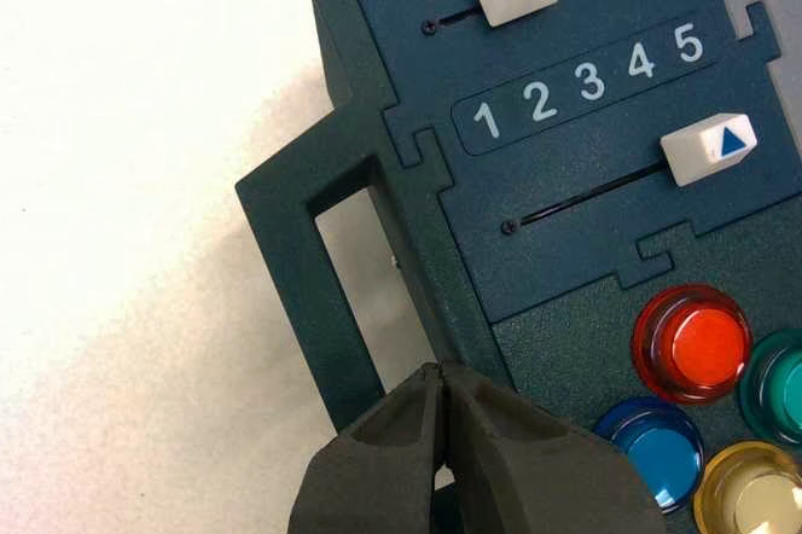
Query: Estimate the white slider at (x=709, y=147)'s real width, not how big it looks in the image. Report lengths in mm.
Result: 13
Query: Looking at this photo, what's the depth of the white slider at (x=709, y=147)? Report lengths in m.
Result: 0.126
